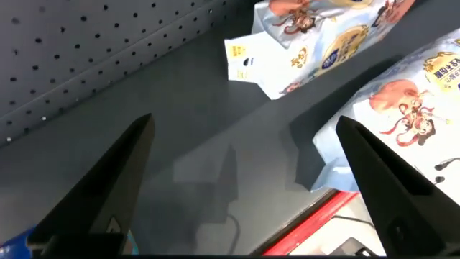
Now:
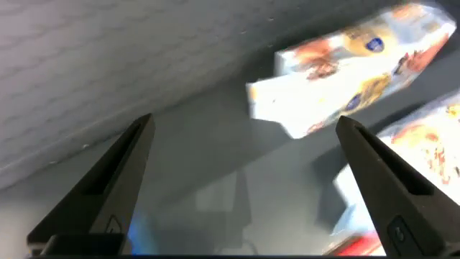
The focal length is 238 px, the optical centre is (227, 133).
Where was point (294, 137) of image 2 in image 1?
[271, 98]
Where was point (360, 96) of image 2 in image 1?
[338, 51]
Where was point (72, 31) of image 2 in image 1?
out of view
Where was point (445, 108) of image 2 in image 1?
[423, 61]
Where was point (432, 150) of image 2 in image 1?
[410, 104]
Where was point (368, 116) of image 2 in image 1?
[346, 72]
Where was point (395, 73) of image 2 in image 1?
[373, 25]
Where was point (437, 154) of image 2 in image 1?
[415, 108]
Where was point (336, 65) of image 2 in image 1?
[314, 16]
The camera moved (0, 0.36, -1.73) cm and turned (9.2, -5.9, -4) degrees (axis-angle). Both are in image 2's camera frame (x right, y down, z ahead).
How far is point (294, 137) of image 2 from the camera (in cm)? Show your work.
In image 1: (271, 98)
Lens distortion: small
Without the rotation = (271, 98) rotated by (-9.2, 5.9, 4) degrees = (297, 140)
Parallax in x = 297 − 294 = 3 px, too small to triangulate
Depth by eye ≈ 33.0 cm
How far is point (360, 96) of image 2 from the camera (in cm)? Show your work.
In image 1: (338, 51)
Lens distortion: small
Without the rotation = (338, 51) rotated by (-9.2, 5.9, 4) degrees = (369, 97)
Parallax in x = 369 − 360 = 9 px, too small to triangulate
Depth by eye ≈ 29.0 cm
